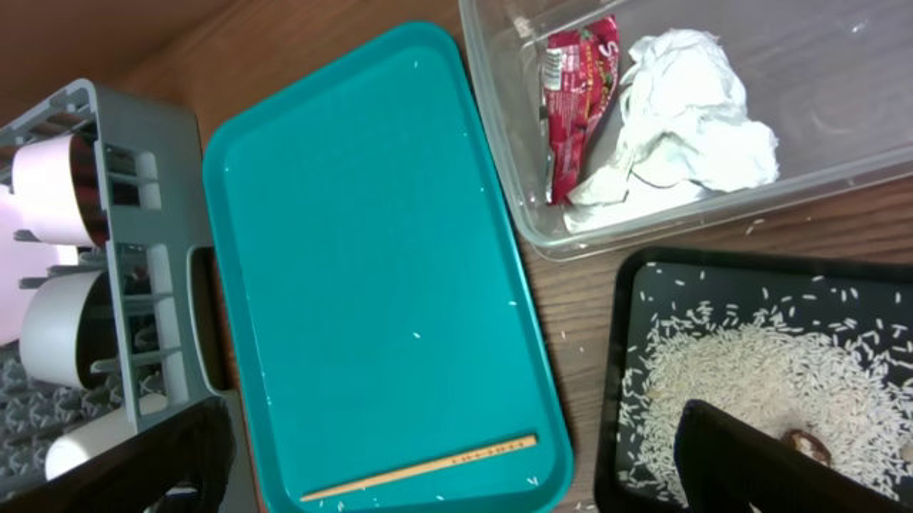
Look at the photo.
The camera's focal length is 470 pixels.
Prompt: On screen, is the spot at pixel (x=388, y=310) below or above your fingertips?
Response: In the shot, the spot at pixel (x=388, y=310) is above the fingertips.

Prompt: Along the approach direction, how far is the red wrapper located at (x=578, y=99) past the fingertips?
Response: Around 275 mm to go.

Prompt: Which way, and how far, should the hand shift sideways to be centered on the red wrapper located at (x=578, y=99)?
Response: 88 mm right.

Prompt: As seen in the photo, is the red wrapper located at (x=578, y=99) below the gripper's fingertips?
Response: No.

